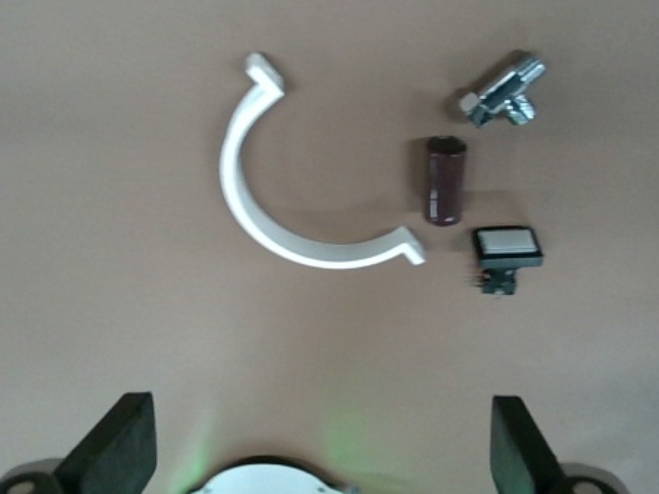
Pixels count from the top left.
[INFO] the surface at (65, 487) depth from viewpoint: 0.118 meters
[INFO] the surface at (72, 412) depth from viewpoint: 0.589 meters
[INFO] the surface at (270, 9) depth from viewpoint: 0.357 meters
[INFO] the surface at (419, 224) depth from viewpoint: 0.452 meters
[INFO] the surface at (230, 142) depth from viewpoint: 0.399 meters
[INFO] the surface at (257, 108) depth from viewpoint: 0.383 meters
